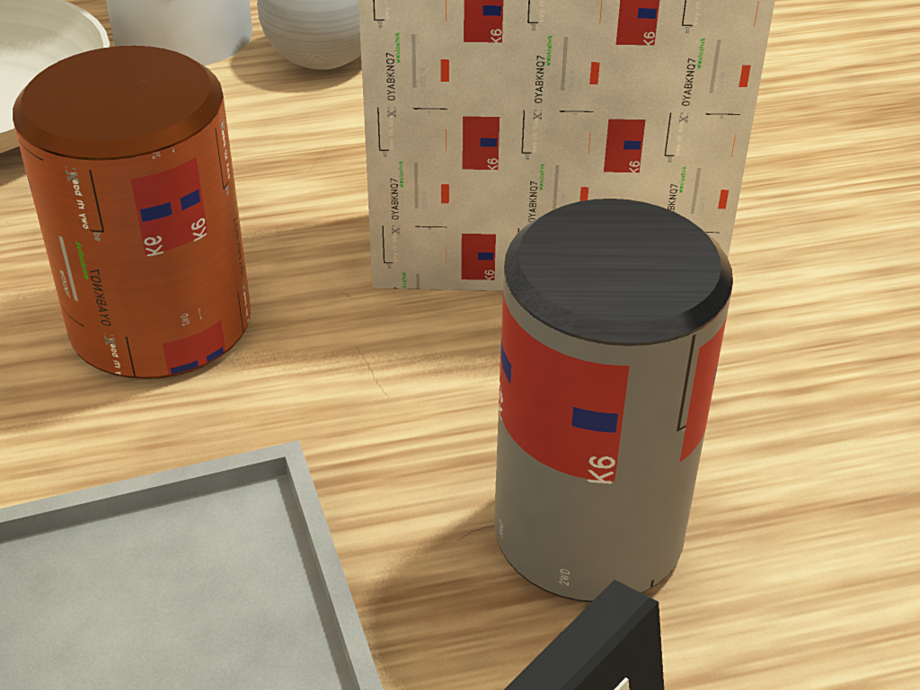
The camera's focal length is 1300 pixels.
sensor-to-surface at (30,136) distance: 44.5cm
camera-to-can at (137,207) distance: 45.3cm
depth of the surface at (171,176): 45.1cm
